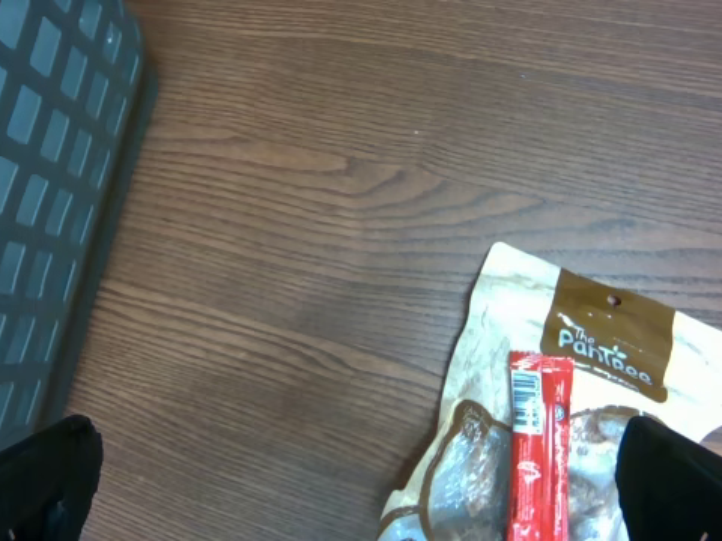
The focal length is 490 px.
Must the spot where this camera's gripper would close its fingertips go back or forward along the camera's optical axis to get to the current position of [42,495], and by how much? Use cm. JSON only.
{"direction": "back", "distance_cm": 1.8}

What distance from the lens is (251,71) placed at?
36.0cm

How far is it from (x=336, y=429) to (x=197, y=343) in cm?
10.8

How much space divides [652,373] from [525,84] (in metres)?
0.200

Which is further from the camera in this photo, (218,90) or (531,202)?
(218,90)

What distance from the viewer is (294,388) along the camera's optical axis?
1.019 ft

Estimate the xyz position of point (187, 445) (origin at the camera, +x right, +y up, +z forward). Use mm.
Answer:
(-112, -113, 311)

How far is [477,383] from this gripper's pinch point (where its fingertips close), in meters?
0.199

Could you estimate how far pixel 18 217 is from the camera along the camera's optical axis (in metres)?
0.240

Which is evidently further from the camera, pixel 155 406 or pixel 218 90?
pixel 218 90

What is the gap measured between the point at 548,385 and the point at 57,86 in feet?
0.991

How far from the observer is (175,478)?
0.308 meters

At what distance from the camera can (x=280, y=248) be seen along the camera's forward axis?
1.082ft

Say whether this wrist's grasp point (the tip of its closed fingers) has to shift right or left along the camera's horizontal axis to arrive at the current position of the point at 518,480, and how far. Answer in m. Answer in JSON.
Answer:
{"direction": "right", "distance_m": 0.084}

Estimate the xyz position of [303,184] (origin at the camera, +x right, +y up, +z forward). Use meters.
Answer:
(-0.040, 0.060, 0.337)

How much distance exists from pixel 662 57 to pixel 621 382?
21.9cm

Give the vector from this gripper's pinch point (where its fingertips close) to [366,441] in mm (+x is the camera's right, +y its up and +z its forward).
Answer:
(5, -71, 204)

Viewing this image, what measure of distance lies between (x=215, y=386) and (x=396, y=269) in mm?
140

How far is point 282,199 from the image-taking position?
0.337m

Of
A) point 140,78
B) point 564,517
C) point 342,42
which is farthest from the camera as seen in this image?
point 342,42

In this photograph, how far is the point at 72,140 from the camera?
0.270 m

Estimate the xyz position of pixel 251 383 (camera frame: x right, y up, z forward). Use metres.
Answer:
(-0.071, -0.073, 0.314)

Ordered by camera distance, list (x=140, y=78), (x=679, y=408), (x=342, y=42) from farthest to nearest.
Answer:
(x=342, y=42)
(x=140, y=78)
(x=679, y=408)

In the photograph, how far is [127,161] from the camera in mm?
342

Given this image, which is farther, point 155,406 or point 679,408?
point 155,406

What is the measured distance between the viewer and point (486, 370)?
0.279 metres

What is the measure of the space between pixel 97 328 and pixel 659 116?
1.320 ft
